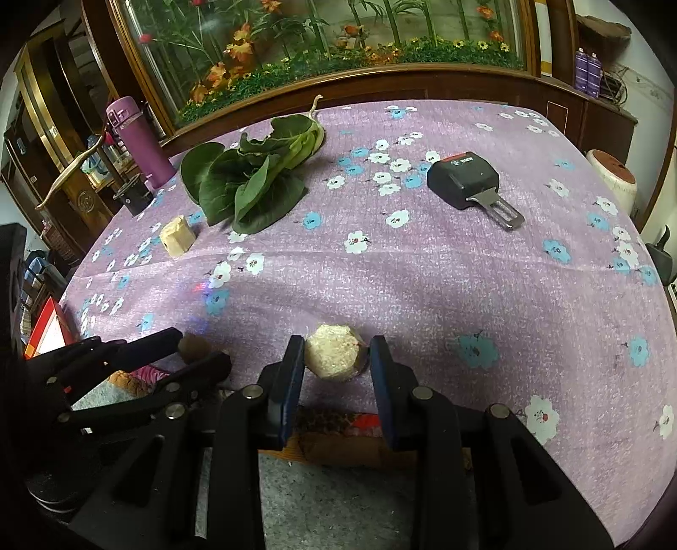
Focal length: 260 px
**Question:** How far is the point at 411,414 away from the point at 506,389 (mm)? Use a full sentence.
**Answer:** A string stretched from the point at 411,414 to the point at 506,389 would measure 69mm.

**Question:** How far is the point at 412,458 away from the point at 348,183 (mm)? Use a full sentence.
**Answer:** A string stretched from the point at 412,458 to the point at 348,183 would measure 223mm.

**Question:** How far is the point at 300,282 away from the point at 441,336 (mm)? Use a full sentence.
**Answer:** A string stretched from the point at 300,282 to the point at 441,336 would measure 96mm.

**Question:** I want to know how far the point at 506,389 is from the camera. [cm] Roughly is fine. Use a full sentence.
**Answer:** Seen from the camera, the point at 506,389 lies at a depth of 10cm.

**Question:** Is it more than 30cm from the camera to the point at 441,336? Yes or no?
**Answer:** No

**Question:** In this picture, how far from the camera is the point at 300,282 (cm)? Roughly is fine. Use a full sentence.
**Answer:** From where the picture was taken, the point at 300,282 is about 17cm away.

